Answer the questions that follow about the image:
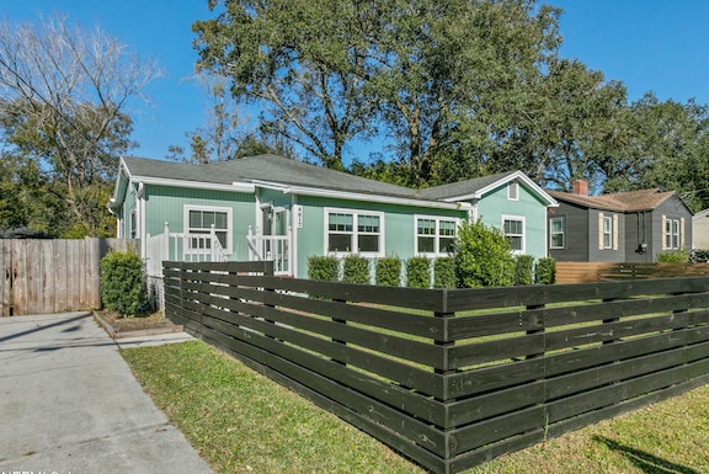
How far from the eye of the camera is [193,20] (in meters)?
23.9

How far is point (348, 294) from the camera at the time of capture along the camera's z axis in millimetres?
3360

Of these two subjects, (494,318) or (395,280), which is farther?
(395,280)

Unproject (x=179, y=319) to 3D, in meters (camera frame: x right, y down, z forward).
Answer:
(-3.02, 1.42, 7.32)

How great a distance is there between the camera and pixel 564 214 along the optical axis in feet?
64.6

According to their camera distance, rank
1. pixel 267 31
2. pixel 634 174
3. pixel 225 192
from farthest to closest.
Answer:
pixel 634 174, pixel 267 31, pixel 225 192

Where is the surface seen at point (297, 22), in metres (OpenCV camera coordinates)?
(-2.90, -10.82, 21.63)

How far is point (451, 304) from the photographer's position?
8.24 ft

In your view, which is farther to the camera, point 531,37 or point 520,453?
point 531,37

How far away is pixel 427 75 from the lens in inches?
901

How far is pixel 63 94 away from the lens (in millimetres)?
21089

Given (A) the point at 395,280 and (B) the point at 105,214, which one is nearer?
(A) the point at 395,280

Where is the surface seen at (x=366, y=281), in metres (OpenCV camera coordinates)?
(0.31, 1.20, 11.61)

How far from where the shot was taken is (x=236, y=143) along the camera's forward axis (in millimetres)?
29858

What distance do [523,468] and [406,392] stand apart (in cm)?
84

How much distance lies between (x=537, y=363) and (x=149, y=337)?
589cm

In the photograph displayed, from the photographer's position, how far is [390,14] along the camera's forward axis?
22548mm

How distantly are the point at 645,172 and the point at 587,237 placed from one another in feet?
57.3

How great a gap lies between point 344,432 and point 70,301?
8.98 metres

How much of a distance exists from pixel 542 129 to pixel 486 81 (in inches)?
229

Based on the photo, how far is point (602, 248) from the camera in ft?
64.4

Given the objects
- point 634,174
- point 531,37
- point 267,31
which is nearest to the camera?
point 267,31

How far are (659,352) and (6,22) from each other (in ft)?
79.5
